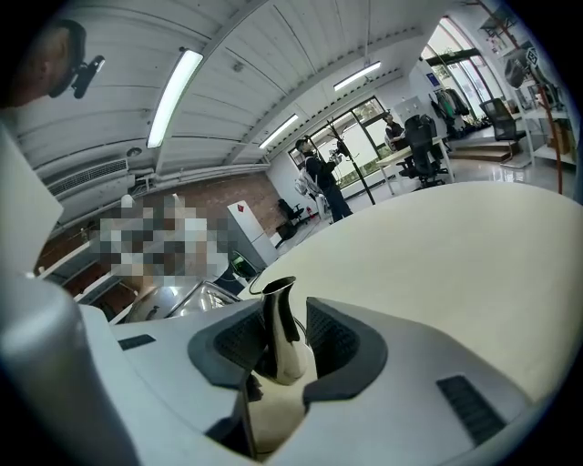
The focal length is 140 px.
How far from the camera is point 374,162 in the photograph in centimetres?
383.4

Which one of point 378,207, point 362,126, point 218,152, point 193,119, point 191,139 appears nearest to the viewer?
point 378,207

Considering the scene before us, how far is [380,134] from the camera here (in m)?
3.423

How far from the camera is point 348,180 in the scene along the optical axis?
4.399 metres

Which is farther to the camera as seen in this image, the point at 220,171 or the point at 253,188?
the point at 253,188

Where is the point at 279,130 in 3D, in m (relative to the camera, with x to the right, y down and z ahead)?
(-0.269, -2.399, 2.816)

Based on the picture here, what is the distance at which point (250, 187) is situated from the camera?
13.615 feet

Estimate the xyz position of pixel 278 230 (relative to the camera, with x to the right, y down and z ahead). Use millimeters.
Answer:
(-385, -38, 4265)

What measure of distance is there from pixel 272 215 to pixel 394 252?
14.231 ft

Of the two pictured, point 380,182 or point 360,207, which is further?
point 380,182

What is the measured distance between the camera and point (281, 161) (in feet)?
15.483

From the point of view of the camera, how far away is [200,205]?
8.758 feet

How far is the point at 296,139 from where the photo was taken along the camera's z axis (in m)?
4.276

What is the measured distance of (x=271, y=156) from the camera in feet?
15.368

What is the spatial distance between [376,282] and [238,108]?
3.111m

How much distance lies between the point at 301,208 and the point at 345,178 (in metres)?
1.865

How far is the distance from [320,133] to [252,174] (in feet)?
9.037

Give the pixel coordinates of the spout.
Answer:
(278, 332)
